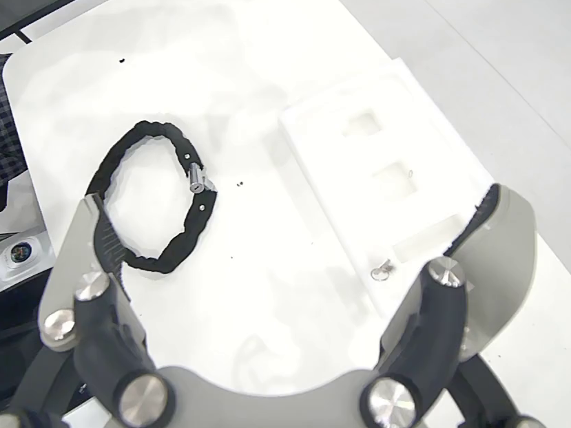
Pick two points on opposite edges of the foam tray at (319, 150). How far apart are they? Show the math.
Actual size ≈ 21.3 cm
Opposite edges: (328, 220), (468, 146)
Size in pixels = √((468 - 328)² + (220 - 146)²) = 158 px
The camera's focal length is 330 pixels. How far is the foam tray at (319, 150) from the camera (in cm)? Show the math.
Depth = focal length · actual size / size in pixels = 330 · 21.3 / 158 = 44.5 cm
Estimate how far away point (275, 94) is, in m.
0.523
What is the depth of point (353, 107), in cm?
47.3
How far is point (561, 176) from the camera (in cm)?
102.7
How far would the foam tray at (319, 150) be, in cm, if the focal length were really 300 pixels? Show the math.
Depth = focal length · actual size / size in pixels = 300 · 21.3 / 158 = 40.4 cm
